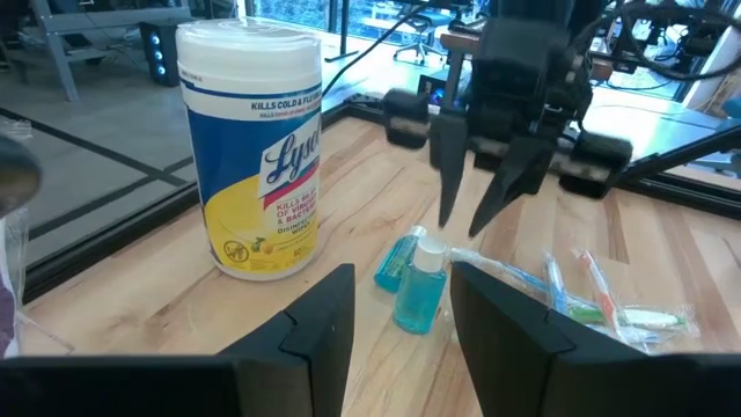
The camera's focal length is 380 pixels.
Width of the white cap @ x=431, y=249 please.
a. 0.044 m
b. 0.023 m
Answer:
b
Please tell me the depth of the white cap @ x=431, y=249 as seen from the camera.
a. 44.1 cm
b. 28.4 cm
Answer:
b
